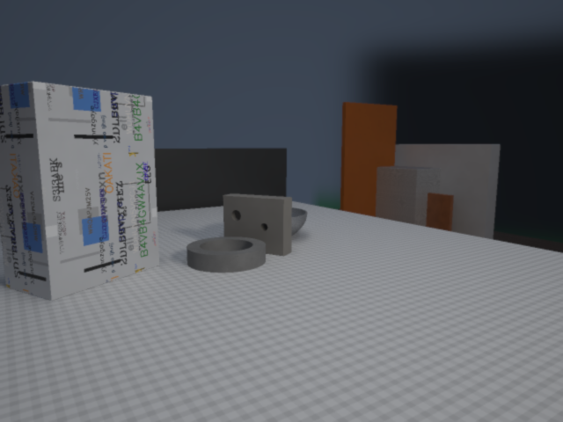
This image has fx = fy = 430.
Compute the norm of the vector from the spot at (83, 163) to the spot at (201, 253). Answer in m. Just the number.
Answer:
0.18
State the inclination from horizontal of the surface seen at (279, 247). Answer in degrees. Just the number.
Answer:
90
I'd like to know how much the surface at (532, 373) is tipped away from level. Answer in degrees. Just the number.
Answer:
0
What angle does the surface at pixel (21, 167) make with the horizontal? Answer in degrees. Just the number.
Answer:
90
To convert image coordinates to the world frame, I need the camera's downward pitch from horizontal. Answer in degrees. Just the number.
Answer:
9
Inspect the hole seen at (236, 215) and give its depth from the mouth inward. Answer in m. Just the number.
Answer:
0.01
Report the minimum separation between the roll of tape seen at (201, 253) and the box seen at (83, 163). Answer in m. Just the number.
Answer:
0.04
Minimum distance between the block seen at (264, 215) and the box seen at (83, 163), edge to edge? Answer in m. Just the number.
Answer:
0.13
